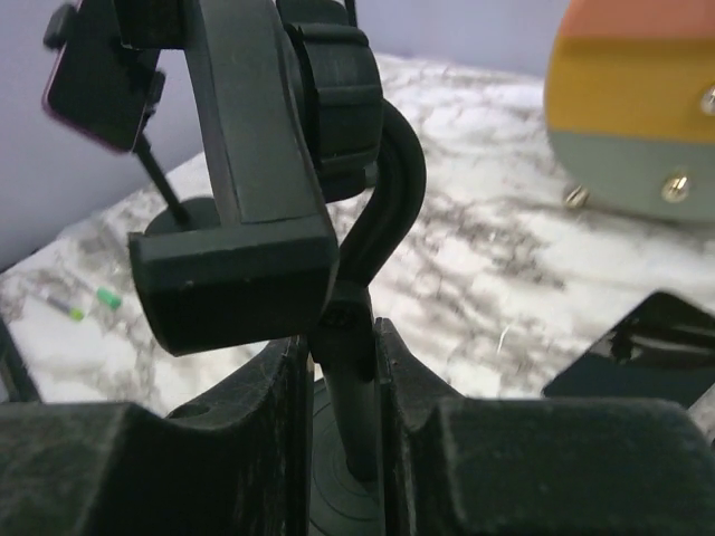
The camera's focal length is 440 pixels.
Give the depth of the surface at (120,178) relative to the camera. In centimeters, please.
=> 65.2 cm
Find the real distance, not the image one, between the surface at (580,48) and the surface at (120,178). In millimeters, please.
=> 620 mm
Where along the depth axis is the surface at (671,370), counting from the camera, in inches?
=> 11.9 in
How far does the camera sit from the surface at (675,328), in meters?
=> 0.323 m
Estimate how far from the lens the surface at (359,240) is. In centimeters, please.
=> 12.2 cm
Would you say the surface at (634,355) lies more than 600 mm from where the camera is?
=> no
